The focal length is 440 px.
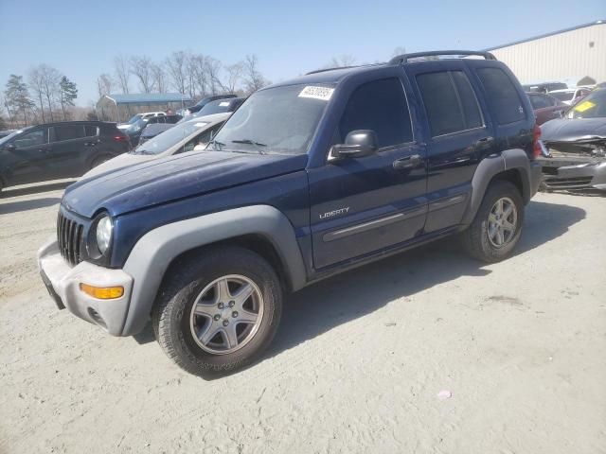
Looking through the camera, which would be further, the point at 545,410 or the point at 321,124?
the point at 321,124

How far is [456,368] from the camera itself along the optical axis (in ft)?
8.93

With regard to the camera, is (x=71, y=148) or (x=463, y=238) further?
(x=71, y=148)

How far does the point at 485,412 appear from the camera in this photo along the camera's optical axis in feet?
7.63

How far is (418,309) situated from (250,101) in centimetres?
242

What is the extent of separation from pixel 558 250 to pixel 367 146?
2.89 metres

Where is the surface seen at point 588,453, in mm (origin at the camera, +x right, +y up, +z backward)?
(1322, -1050, -2018)

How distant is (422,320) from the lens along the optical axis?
334 centimetres

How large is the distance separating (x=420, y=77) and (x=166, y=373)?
10.1 feet

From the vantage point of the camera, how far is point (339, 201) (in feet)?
10.3

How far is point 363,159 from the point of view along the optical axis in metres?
3.25

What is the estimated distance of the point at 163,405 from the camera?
2.60m

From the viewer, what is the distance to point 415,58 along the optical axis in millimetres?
3965

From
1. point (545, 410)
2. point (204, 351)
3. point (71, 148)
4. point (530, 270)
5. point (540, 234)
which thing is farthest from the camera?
point (71, 148)

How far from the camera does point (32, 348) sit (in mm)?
3316

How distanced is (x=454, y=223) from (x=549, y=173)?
138 inches

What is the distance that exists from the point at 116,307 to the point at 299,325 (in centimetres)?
142

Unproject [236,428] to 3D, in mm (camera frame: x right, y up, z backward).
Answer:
(-363, -1099, -2367)

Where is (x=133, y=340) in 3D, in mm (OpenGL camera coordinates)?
(-1287, -869, -3316)

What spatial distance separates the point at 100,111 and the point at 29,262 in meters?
63.9

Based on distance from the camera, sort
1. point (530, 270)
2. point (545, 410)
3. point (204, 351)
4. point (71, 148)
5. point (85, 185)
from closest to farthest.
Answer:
point (545, 410), point (204, 351), point (85, 185), point (530, 270), point (71, 148)

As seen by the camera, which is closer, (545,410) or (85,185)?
(545,410)

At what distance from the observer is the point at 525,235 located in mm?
5129
